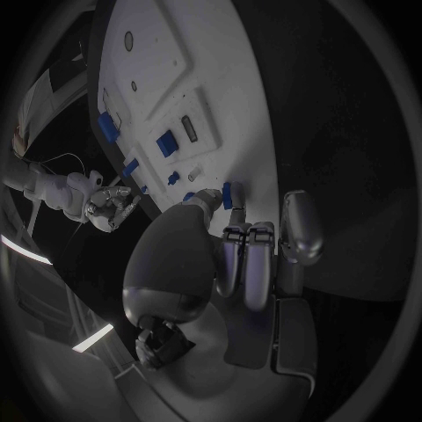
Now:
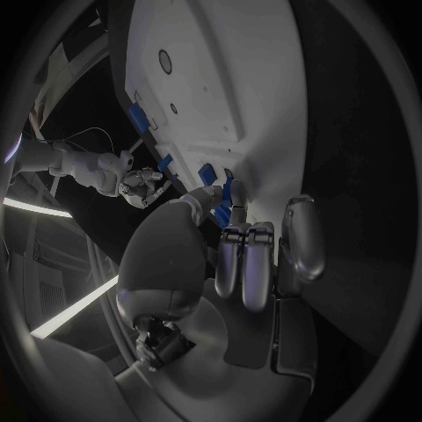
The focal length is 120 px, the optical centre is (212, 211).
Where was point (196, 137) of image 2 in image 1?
[153, 104]
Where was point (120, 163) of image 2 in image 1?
[89, 182]
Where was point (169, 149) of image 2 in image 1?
[134, 152]
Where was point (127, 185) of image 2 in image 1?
[94, 205]
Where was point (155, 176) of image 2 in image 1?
[122, 190]
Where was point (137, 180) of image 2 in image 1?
[104, 197]
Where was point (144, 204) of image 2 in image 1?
[112, 226]
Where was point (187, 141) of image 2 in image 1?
[149, 128]
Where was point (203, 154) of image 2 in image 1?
[161, 122]
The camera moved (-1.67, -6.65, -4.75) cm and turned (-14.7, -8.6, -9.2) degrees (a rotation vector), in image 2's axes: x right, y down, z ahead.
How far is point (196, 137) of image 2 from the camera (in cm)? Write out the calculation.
Same point in image 1: (153, 104)
Lens distortion: too large to triangulate
Estimated depth ≈ 13.7 cm
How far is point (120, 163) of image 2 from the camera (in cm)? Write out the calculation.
Same point in image 1: (89, 182)
Lens distortion: too large to triangulate
Estimated depth ≈ 30.3 cm
